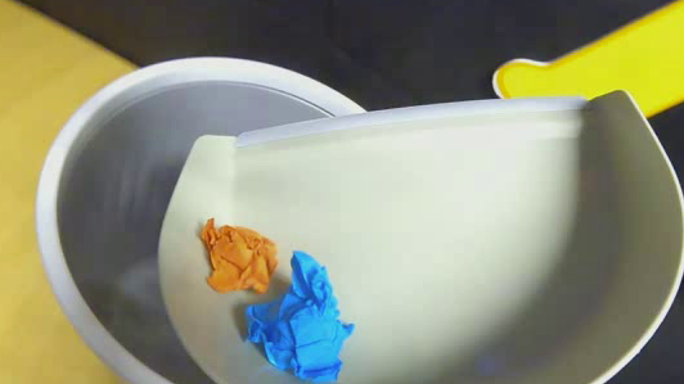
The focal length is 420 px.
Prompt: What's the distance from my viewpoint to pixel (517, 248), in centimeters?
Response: 15.0 cm

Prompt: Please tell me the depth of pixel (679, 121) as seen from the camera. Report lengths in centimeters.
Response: 23.4 cm

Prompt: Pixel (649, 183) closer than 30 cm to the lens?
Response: yes

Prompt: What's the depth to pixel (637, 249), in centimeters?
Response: 12.1 cm

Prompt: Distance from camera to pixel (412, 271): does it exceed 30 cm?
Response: no

